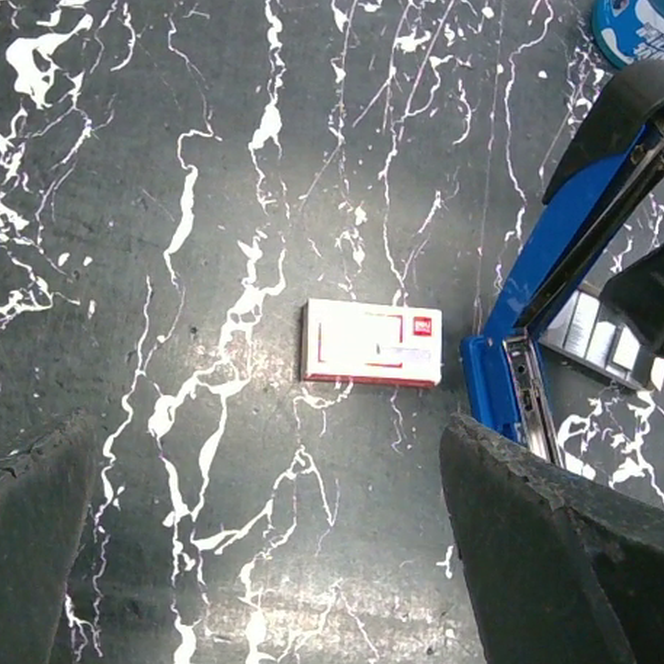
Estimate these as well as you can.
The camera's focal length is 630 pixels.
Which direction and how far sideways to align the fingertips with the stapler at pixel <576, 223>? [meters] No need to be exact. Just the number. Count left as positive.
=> -0.12
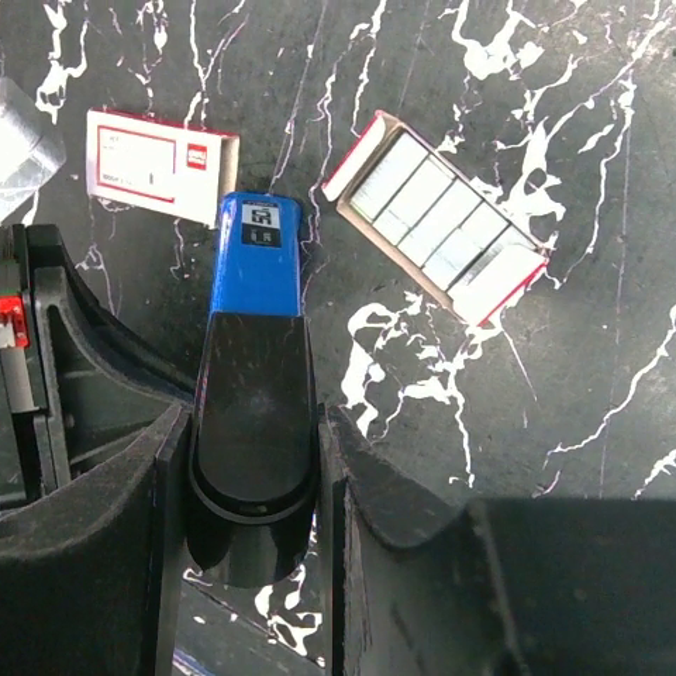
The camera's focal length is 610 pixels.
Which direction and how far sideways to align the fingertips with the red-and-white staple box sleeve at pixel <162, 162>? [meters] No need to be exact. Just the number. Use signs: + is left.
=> +0.04
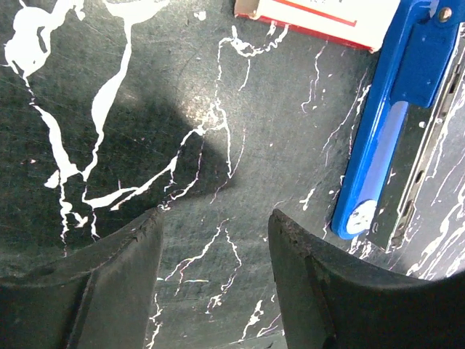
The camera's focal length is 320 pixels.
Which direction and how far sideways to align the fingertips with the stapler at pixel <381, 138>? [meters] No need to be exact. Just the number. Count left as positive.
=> -0.10
